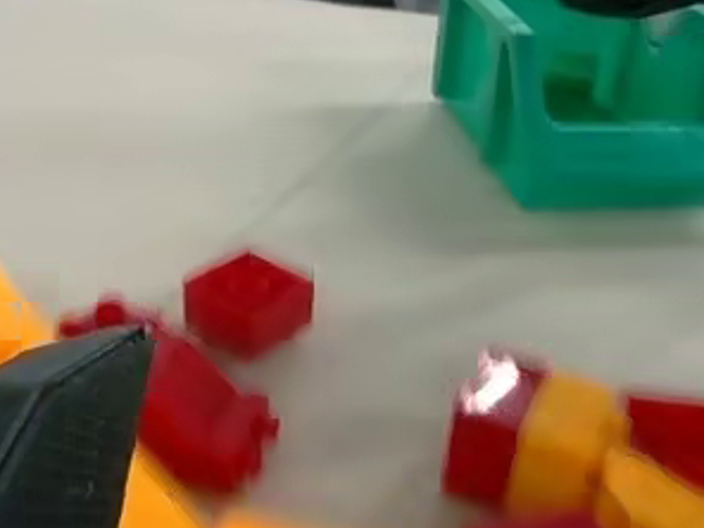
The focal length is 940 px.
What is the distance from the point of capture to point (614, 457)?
23.8cm

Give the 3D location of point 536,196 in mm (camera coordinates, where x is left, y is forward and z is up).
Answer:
(-88, 446, 32)

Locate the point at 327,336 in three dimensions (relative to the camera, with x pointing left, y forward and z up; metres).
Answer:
(0.008, 0.333, -0.026)

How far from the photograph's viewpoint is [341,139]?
0.517 m

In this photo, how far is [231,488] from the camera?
10.03 inches

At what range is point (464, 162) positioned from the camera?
1.645 ft

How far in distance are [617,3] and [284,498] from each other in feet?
0.830

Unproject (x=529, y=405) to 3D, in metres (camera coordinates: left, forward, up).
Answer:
(-0.049, 0.255, -0.039)

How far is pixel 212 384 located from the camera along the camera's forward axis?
0.272m

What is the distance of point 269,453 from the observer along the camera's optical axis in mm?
274

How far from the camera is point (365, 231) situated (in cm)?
41.8

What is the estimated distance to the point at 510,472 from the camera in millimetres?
252

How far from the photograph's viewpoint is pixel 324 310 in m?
0.351
